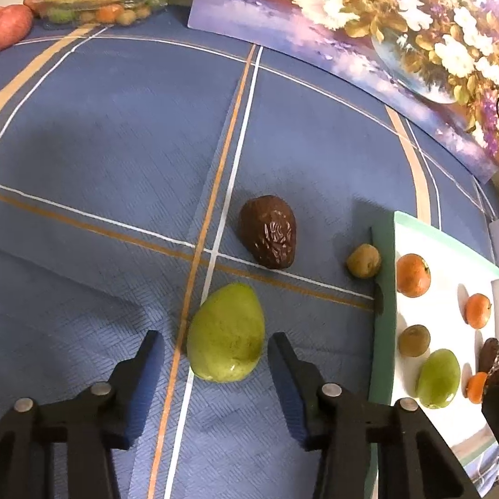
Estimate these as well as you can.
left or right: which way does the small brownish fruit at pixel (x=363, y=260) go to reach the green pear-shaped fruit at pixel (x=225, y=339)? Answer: left
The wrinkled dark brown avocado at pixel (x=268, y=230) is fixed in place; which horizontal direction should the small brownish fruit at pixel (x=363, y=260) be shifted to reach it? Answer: left
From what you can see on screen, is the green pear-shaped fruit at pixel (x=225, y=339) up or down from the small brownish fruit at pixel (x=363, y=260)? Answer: down
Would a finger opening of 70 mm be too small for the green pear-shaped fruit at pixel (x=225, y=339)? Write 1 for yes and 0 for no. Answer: 0
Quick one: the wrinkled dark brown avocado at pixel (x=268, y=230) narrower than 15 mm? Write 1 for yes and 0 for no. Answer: 0
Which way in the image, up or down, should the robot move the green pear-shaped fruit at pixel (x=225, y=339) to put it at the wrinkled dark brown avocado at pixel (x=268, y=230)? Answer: up
